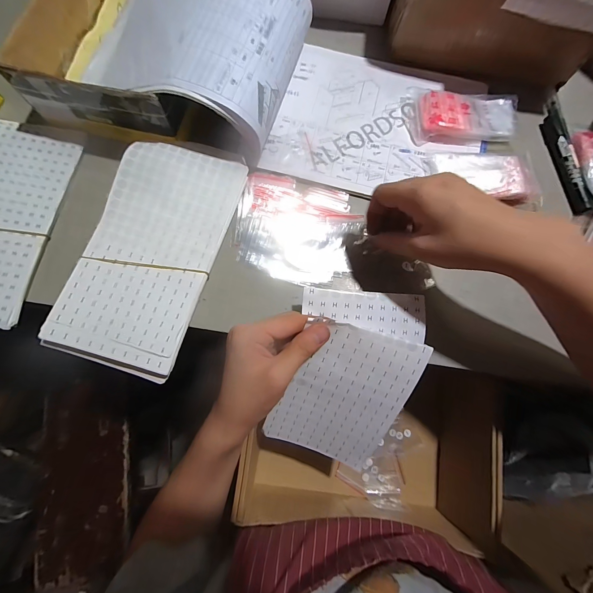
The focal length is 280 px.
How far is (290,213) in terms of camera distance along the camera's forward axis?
323 mm

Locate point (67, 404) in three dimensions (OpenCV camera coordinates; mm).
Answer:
(-442, 209, 550)

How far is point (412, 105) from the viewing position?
1.212 feet

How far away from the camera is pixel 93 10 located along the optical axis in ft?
1.208

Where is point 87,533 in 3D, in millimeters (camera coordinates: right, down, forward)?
(-362, 411, 493)

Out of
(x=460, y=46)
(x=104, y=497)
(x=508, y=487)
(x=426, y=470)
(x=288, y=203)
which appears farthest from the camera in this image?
(x=508, y=487)

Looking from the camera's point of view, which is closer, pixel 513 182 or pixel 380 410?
pixel 380 410

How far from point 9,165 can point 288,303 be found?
359mm

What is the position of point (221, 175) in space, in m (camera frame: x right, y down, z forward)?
(-0.085, -0.137, 0.321)

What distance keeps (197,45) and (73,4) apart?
21.2cm

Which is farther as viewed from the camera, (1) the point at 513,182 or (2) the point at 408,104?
(2) the point at 408,104

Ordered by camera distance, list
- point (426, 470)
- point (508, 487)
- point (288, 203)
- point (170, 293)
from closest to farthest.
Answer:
point (170, 293) → point (288, 203) → point (426, 470) → point (508, 487)

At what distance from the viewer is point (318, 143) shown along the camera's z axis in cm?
35.4

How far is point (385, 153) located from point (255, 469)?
0.457 metres

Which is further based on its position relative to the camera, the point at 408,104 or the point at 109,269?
the point at 408,104

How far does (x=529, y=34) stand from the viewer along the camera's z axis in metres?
0.342

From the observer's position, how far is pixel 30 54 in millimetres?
313

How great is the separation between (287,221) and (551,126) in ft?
1.211

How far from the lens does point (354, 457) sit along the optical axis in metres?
0.328

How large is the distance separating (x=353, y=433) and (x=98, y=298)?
302 mm

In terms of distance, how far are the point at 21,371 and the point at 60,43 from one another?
70.0 cm

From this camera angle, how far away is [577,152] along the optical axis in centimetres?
35.4

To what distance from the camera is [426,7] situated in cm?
33.7
